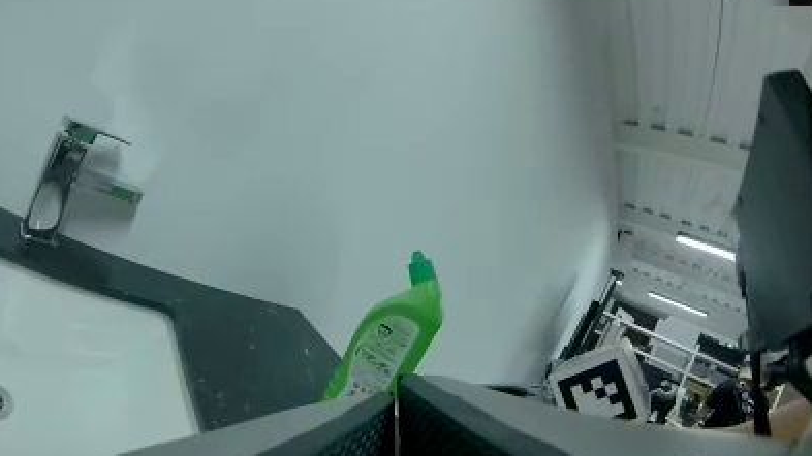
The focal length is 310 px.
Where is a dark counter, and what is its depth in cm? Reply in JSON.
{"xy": [251, 349], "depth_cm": 40.3}
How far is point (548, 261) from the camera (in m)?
1.769
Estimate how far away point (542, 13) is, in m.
0.990
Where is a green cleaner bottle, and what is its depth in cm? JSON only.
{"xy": [393, 333], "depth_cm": 34.7}
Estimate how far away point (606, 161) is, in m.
2.145
